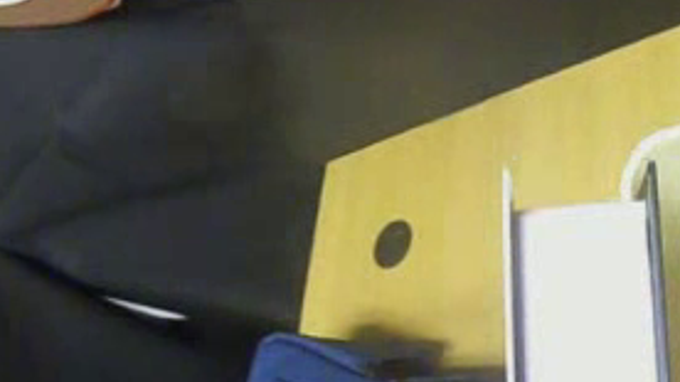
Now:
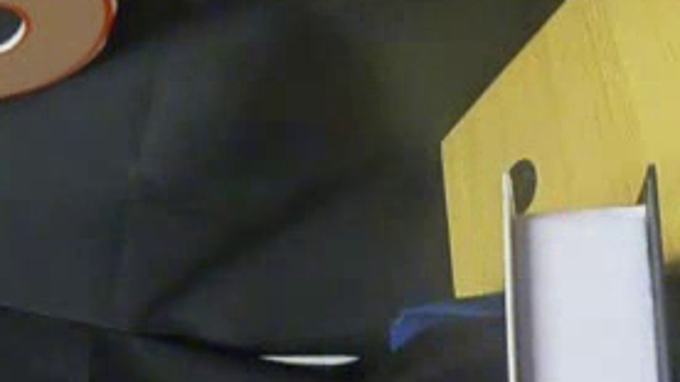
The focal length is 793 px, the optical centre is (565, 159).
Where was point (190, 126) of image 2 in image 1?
[125, 104]
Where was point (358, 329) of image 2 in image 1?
[197, 292]
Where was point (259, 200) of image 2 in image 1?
[153, 172]
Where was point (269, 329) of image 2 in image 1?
[119, 274]
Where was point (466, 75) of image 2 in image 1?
[376, 122]
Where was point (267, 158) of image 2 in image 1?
[176, 143]
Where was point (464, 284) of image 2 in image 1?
[308, 297]
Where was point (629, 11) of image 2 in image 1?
[538, 135]
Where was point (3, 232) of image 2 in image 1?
out of view
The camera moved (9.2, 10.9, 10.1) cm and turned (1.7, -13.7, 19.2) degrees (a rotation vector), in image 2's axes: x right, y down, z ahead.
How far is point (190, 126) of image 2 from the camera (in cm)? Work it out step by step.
Match in image 1: (125, 104)
Lens distortion: too large to triangulate
Depth ~ 66.1 cm
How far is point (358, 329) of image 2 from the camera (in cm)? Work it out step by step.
Match in image 1: (197, 292)
Lens distortion: too large to triangulate
Depth ~ 92.1 cm
